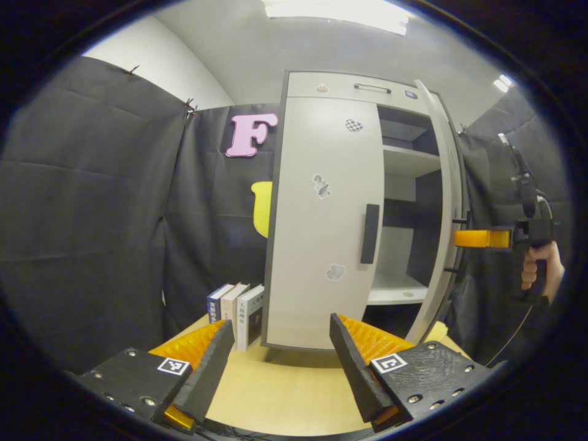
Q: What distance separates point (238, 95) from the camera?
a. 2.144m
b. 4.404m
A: a. 2.144m
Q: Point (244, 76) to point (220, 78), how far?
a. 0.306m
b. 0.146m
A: a. 0.306m
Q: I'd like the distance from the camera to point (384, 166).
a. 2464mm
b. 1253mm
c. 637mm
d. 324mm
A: c. 637mm
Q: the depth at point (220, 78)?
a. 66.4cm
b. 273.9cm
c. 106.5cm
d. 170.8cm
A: d. 170.8cm
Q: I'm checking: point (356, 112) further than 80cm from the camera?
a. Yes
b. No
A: b. No
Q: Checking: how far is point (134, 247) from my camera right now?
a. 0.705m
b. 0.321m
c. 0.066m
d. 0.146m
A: a. 0.705m
